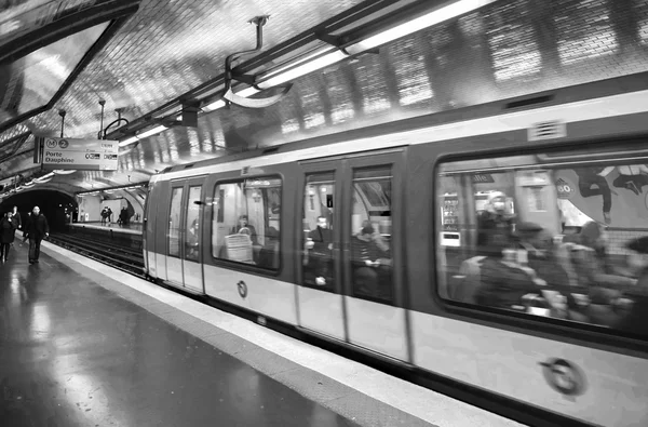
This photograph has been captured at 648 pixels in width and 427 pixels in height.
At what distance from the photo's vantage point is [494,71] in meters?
6.79

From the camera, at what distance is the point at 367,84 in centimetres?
795

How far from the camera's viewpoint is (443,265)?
3570 mm

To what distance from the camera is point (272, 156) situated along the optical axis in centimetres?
570

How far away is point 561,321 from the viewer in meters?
2.83

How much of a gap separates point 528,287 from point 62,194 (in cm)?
4944

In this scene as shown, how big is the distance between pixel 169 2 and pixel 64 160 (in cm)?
698

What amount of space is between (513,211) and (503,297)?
683mm

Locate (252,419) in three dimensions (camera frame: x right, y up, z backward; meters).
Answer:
(-0.52, -1.48, -2.92)

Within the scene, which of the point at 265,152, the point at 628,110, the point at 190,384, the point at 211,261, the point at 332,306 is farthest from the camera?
the point at 211,261

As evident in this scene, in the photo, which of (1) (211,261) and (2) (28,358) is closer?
(2) (28,358)

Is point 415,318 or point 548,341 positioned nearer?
point 548,341

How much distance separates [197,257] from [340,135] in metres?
4.00

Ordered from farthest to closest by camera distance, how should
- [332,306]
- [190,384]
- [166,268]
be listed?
1. [166,268]
2. [332,306]
3. [190,384]

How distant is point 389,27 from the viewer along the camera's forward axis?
396 cm

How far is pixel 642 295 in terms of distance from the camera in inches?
99.9

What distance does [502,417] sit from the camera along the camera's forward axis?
9.37ft

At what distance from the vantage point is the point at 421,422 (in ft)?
9.16

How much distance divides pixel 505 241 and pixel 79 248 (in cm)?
2482

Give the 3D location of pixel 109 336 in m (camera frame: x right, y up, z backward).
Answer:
(-2.53, -1.45, -4.81)

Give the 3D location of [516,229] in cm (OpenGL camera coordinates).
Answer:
(150, -13, -317)

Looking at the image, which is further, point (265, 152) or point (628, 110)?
point (265, 152)

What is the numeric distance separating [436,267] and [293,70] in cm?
303
